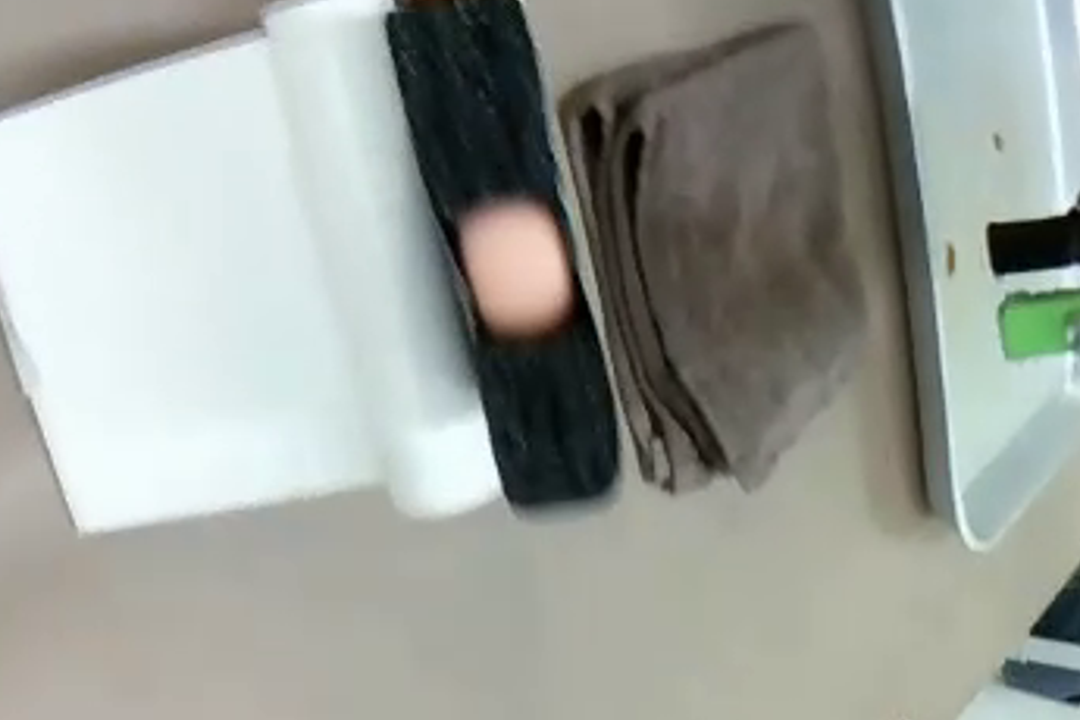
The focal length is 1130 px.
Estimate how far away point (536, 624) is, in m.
0.395
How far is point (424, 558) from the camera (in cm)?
35.4
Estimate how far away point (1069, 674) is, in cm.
234.5
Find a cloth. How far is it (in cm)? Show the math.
Location: (702, 161)
Edges: (684, 54), (770, 468)
Apparent size = √((770 - 684)² + (468 - 54)²) = 423 px
Physical size ≈ 16.9 cm
Distance from the camera = focal length · physical size / apparent size = 1130 · 16.9 / 423 = 45.1 cm
